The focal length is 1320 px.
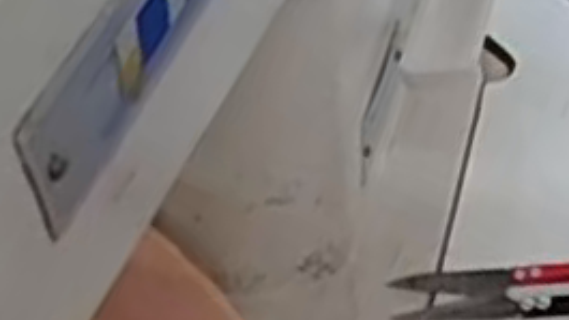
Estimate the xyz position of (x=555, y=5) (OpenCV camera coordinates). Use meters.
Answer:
(0.095, -0.054, 0.463)

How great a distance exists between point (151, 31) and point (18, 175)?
0.150ft

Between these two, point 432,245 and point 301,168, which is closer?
point 301,168

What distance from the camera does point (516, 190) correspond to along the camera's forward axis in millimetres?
467

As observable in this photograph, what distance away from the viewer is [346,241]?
43.3 centimetres

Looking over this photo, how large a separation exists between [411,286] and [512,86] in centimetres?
10.9

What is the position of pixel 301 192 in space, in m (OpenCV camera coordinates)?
(0.005, 0.010, 0.406)

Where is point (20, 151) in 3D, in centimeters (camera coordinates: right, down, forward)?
(-4.0, -0.1, 20.1)

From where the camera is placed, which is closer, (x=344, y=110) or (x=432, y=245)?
(x=344, y=110)

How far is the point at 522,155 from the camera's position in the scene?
0.480 meters

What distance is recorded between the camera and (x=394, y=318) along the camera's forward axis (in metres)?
0.425

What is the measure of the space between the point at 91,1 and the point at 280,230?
0.670 ft

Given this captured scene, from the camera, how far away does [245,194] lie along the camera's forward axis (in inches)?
15.85

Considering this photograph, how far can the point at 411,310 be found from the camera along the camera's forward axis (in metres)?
0.426

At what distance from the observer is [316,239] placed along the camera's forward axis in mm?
423

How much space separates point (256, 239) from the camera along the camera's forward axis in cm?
41.7

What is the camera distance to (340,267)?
43.3 centimetres

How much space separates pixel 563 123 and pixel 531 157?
2.3cm

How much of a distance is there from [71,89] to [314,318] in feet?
0.750

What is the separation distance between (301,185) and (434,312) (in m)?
0.063
